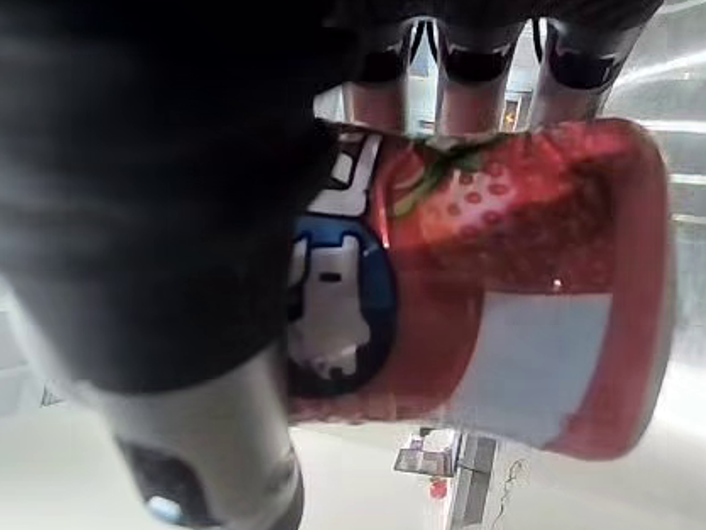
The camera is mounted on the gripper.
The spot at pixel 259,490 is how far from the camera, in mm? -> 83
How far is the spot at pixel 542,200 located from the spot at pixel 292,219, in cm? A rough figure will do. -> 5
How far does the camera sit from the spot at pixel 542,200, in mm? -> 85
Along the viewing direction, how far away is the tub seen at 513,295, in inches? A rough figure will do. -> 3
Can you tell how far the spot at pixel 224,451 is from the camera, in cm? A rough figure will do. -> 8
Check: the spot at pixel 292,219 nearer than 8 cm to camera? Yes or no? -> Yes
